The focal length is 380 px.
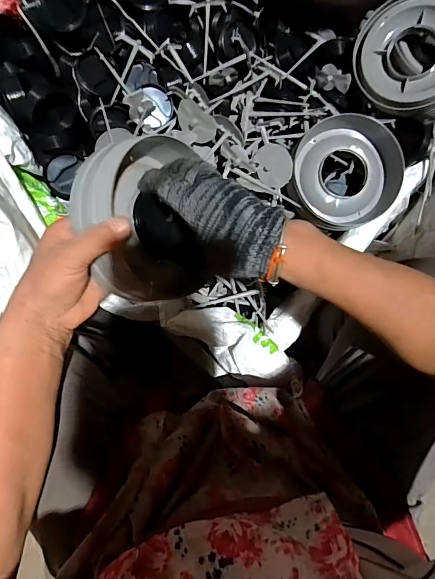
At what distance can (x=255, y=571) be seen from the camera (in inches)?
10.03

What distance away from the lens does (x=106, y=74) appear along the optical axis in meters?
0.571

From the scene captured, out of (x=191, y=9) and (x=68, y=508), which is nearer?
(x=68, y=508)

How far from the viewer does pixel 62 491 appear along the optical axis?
1.190ft

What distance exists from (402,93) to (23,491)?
2.153 ft

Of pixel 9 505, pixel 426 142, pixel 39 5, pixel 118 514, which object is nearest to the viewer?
pixel 9 505

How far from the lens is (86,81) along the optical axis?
56.7 centimetres

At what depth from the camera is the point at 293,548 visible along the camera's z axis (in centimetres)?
24.9

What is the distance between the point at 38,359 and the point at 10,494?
99mm

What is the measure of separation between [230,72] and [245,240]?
0.427 meters

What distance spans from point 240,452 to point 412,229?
1.477 ft

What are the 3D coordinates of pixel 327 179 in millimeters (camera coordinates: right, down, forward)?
(181, -181, 605)

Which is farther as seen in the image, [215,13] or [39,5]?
[215,13]

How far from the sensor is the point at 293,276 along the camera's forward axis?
315mm

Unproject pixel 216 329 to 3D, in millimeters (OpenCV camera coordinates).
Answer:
(-1, 54, 519)

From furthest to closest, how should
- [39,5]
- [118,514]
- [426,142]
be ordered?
[426,142] → [39,5] → [118,514]

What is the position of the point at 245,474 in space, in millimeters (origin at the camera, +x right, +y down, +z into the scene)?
(30, 190, 394)

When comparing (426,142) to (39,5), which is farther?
(426,142)

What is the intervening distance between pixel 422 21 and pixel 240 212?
468 mm

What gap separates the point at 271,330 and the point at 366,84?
1.317ft

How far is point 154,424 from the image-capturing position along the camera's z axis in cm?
41.5

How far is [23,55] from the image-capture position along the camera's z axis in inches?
22.02

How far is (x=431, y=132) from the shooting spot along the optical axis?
0.578 m
